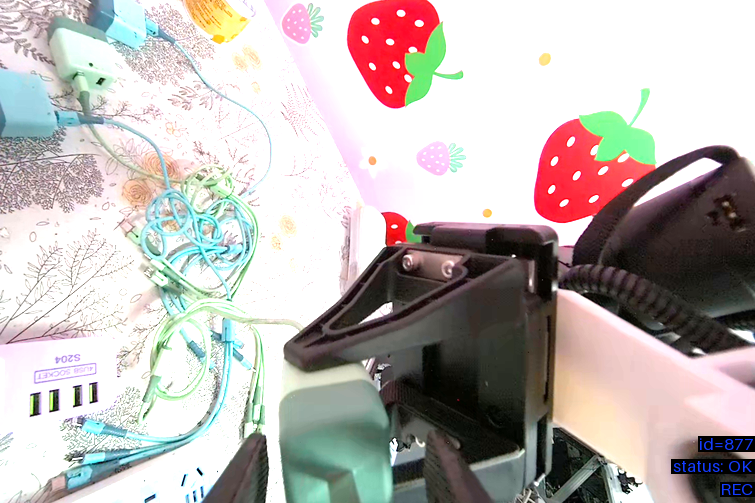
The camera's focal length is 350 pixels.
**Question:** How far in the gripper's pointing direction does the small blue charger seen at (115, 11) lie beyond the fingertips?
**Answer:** Approx. 0.352 m.

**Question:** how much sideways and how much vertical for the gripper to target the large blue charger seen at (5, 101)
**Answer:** Left 0.247 m; up 0.065 m.

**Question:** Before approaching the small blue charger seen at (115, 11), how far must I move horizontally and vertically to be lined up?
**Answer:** Left 0.227 m; up 0.131 m.

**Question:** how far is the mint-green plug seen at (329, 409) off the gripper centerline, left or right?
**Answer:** Left 0.004 m.

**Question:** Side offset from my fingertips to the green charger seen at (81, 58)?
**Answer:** Left 0.232 m.

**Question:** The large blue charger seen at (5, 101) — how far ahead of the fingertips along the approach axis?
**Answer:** Approx. 0.216 m.

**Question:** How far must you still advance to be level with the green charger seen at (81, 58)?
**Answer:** Approx. 0.288 m.

